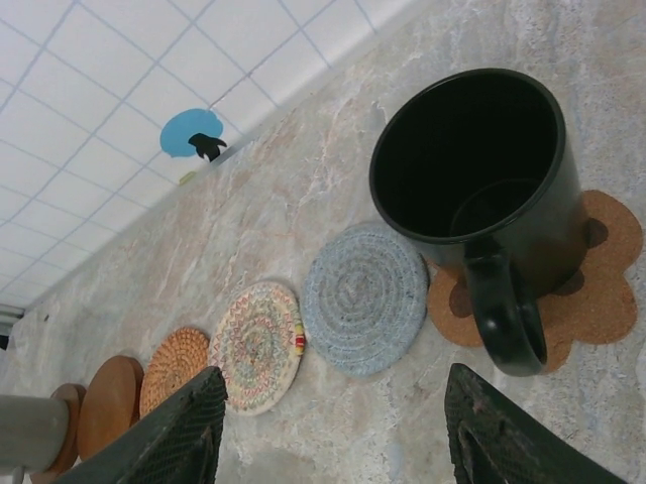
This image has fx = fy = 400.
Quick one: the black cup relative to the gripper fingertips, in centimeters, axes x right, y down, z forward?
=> (8.6, -7.3, 13.9)
